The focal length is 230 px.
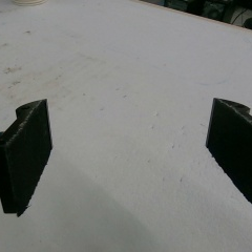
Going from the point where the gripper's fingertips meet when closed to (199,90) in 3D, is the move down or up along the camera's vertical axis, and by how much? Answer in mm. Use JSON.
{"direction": "up", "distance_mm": 46}

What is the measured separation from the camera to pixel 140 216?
0.512 feet

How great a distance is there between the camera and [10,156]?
0.072m

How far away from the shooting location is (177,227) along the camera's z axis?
0.503 ft

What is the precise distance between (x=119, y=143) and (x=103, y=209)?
62 millimetres

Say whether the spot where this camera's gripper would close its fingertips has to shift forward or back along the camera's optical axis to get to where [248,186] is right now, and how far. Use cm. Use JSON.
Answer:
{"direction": "back", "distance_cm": 2.4}

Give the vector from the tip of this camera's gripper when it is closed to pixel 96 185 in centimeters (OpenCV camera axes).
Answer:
(-2.4, 3.8, 5.8)

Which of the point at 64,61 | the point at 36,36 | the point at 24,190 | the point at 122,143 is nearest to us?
the point at 24,190

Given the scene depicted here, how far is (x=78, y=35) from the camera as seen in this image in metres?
0.354

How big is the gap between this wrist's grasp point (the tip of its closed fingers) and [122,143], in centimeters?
8.9

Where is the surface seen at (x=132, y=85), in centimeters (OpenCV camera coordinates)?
(0.7, -4.7, 26.5)

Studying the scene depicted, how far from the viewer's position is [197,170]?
0.186m

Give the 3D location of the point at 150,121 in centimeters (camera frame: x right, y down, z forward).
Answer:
(2.3, -0.5, 22.4)

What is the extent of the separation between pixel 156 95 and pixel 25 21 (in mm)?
288

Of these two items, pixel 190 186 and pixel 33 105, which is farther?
pixel 190 186

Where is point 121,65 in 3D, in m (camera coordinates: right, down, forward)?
(-0.007, -0.078, 0.295)

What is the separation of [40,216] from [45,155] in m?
0.064

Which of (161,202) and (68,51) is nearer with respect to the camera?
(161,202)

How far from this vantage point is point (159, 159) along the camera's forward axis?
0.192 metres

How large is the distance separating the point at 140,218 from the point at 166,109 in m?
0.119

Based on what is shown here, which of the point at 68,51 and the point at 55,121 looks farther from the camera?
the point at 68,51

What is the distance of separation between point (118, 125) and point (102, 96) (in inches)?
1.86

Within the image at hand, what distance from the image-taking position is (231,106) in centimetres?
10.0

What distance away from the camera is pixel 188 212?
16.1cm

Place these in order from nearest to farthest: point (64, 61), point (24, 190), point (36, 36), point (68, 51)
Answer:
1. point (24, 190)
2. point (64, 61)
3. point (68, 51)
4. point (36, 36)

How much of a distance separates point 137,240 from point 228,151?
8.4cm

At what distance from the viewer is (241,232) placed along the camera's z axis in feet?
0.506
